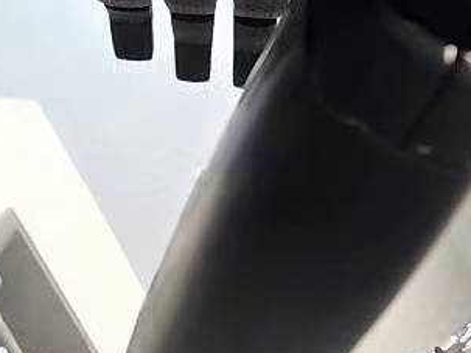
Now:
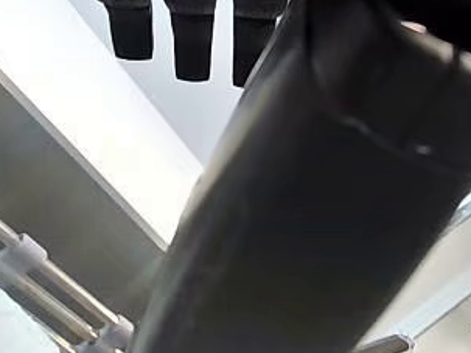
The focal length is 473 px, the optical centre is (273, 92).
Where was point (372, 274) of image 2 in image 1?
on the gripper
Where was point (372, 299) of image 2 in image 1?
on the gripper
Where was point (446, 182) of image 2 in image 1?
on the gripper
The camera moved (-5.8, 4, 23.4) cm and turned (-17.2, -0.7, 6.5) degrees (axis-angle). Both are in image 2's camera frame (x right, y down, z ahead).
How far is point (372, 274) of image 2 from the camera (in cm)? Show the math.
Same point in image 1: it moves with the camera, so can't triangulate
Estimated depth: about 6.4 cm
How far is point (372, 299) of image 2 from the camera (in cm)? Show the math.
Same point in image 1: it moves with the camera, so can't triangulate
Estimated depth: about 6.6 cm
